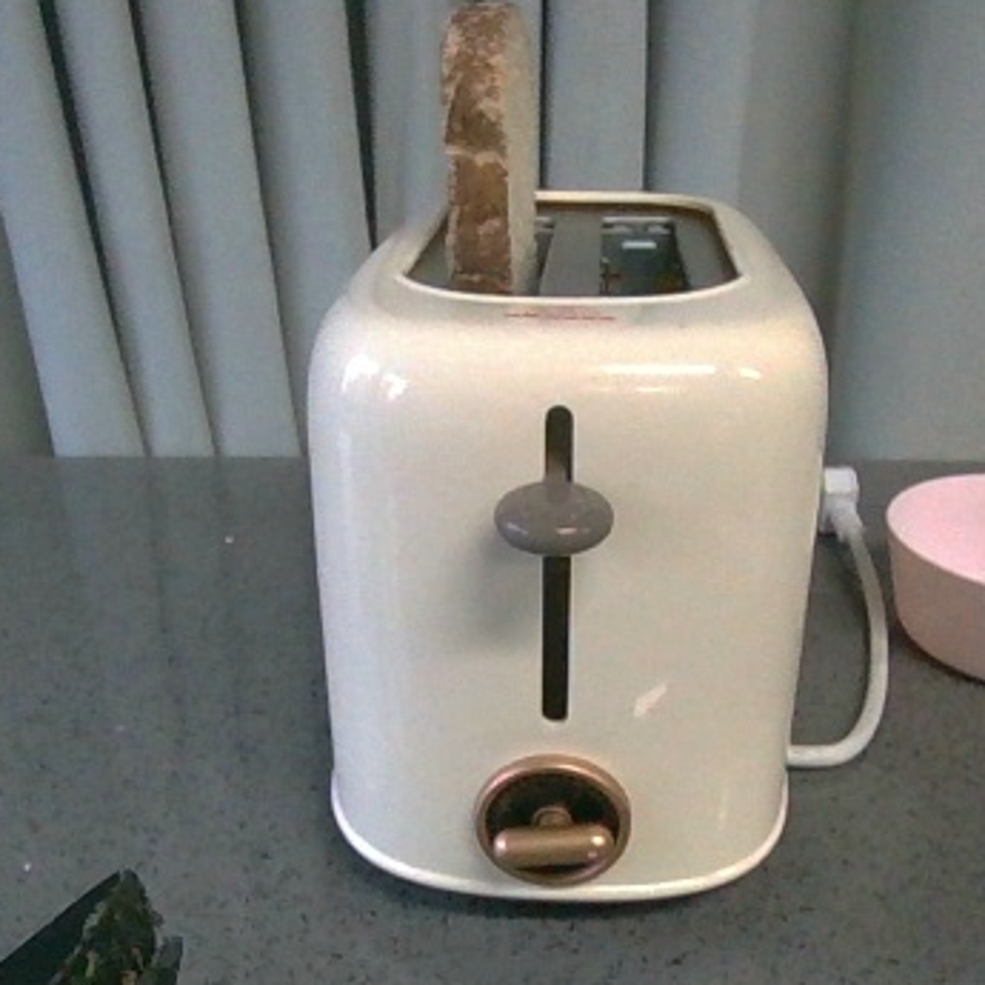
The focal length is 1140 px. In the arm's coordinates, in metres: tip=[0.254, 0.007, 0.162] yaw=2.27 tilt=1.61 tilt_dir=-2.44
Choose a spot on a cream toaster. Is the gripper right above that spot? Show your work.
Cream toaster: pixel (569, 469)
Spot straight below the gripper: below the picture
Offset right in the picture: about 0.005 m
Offset up in the picture: about 0.154 m
Picture right, in the arm's axes = (cos(yaw), sin(yaw)) = (cos(2.27), sin(2.27)) = (-0.644, 0.765)
Picture up, in the arm's axes = (-sin(yaw), cos(yaw)) = (-0.765, -0.644)
Move = offset right * picture right + offset up * picture up = 0.005 * (-0.644, 0.765) + 0.154 * (-0.765, -0.644) = (-0.121, -0.095) m
Target = tip + move = (0.254, 0.007) + (-0.121, -0.095) = (0.133, -0.088) m
Distance to move = sqrt((-0.121)^2 + (-0.095)^2) = 0.154 m
Lined up (within 0.02 m)? 0.154 >= 0.02, so no
